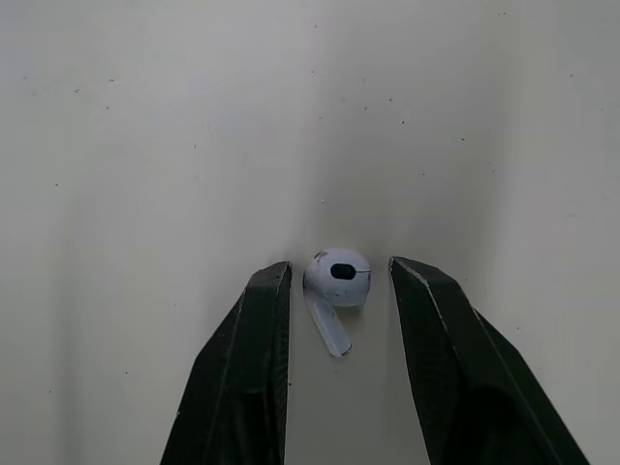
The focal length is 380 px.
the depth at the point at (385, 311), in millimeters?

It's 104 mm away.

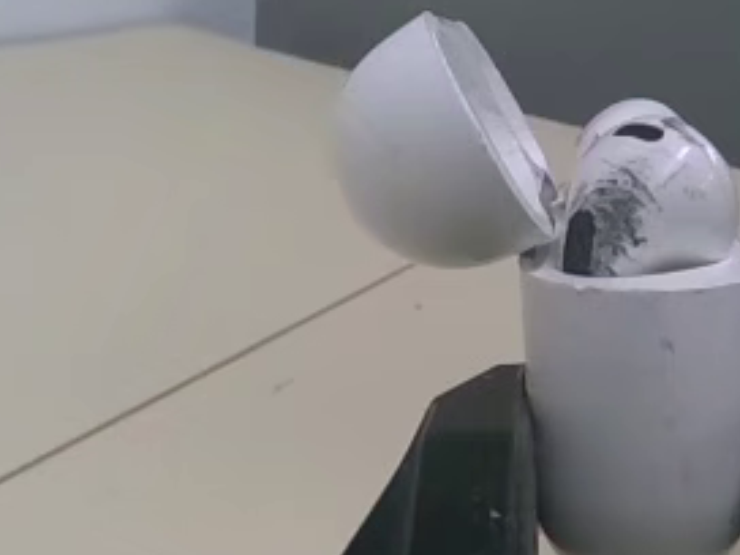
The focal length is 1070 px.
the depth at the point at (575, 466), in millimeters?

It's 81 mm away.

